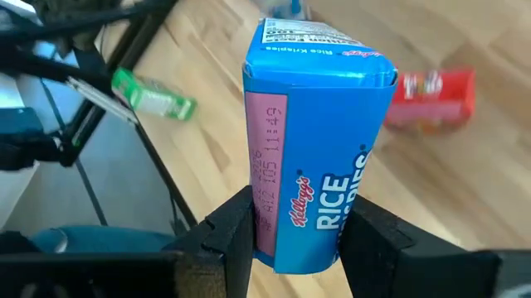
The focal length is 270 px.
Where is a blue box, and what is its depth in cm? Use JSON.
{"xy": [319, 79], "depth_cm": 6.5}
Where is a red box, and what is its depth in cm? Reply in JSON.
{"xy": [434, 98], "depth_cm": 22.2}
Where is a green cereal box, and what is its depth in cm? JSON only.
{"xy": [143, 92], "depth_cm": 41.9}
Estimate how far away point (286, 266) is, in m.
0.095
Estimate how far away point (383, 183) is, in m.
0.355
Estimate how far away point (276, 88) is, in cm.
6.7
